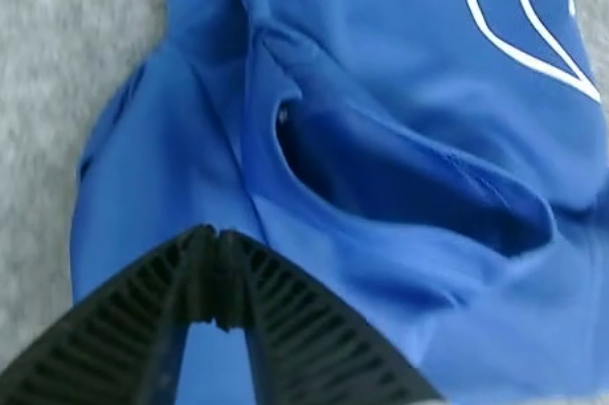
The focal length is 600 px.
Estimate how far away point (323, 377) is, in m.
0.087
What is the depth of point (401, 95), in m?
0.218
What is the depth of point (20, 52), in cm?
20.7
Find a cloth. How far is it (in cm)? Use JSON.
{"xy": [385, 154], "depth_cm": 20.0}
